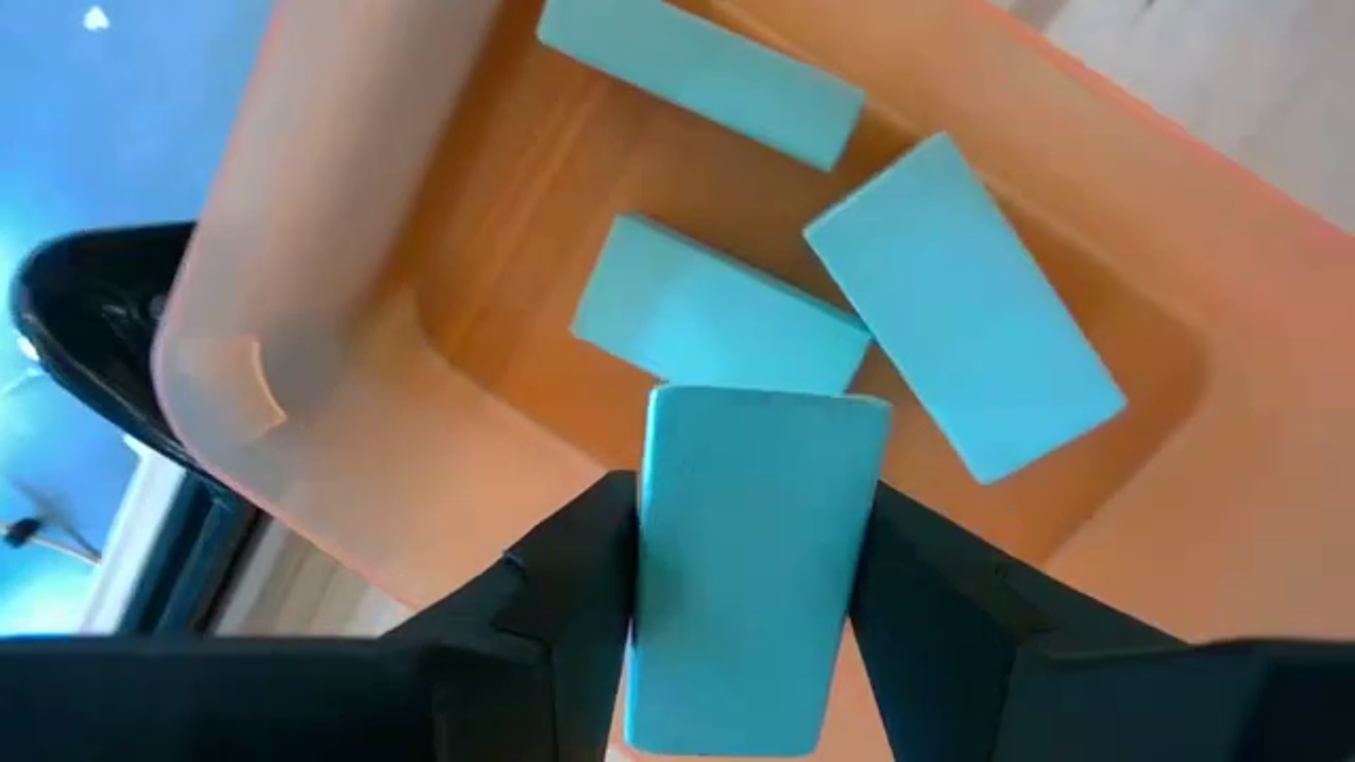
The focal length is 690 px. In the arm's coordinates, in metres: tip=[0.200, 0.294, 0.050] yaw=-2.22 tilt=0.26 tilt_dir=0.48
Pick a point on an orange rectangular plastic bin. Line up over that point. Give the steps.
Orange rectangular plastic bin: at (388, 394)
Going straight down, the gripper lands at: (745, 506)
Error right in the picture ~ -0.092 m
Error up in the picture ~ 0.004 m
Picture right, in the arm's axes = (cos(yaw), sin(yaw)) = (cos(-2.22), sin(-2.22)) = (-0.605, -0.797)
Picture up, in the arm's axes = (-sin(yaw), cos(yaw)) = (0.797, -0.605)
Move = error right * picture right + error up * picture up = -0.092 * (-0.605, -0.797) + 0.004 * (0.797, -0.605) = (0.059, 0.071) m
New position = tip + move = (0.200, 0.294) + (0.059, 0.071) = (0.259, 0.365) m
Distance to move = sqrt(0.059**2 + 0.071**2) = 0.092 m
Lined up already (within 0.02 m)? 0.092 >= 0.02, so no
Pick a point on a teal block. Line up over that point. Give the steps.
Teal block: at (938, 276)
Going straight down, the gripper lands at: (745, 506)
Error right in the picture ~ 0.030 m
Error up in the picture ~ 0.034 m
Picture right, in the arm's axes = (cos(yaw), sin(yaw)) = (cos(-2.22), sin(-2.22)) = (-0.605, -0.797)
Picture up, in the arm's axes = (-sin(yaw), cos(yaw)) = (0.797, -0.605)
Move = error right * picture right + error up * picture up = 0.030 * (-0.605, -0.797) + 0.034 * (0.797, -0.605) = (0.009, -0.044) m
New position = tip + move = (0.200, 0.294) + (0.009, -0.044) = (0.209, 0.250) m
Distance to move = sqrt(0.009**2 + (-0.044)**2) = 0.045 m
Lined up already (within 0.02 m)? 0.045 >= 0.02, so no
